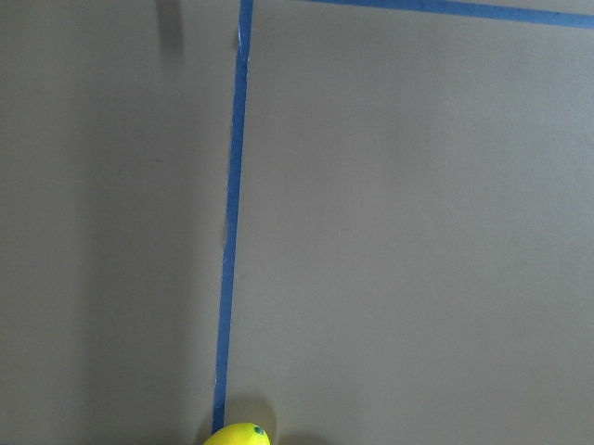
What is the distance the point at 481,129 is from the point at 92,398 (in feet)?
1.298

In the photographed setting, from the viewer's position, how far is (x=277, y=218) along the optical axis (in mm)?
353

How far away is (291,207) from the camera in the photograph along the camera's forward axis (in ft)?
1.155

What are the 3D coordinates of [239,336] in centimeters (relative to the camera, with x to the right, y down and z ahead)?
(-4.9, 9.8, 36.2)

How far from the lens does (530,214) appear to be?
358 mm

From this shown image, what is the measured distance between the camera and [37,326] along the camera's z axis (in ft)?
1.172

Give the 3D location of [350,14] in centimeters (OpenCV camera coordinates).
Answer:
(4.1, -16.3, 33.7)

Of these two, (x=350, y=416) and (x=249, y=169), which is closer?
(x=249, y=169)

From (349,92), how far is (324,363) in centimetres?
22.8

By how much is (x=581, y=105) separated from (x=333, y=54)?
207 mm

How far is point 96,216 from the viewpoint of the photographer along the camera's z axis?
0.349m

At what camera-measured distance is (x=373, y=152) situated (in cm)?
34.9

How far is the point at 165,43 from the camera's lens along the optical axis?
0.336 m

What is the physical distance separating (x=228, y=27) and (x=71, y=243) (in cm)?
21.5

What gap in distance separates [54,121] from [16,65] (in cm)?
5.2

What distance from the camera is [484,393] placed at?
1.226ft

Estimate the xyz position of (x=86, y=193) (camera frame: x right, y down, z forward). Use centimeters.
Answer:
(-17.1, -2.3, 34.7)

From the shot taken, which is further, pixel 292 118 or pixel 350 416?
pixel 350 416

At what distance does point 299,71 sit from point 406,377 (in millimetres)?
272

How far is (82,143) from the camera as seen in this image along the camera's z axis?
342 mm
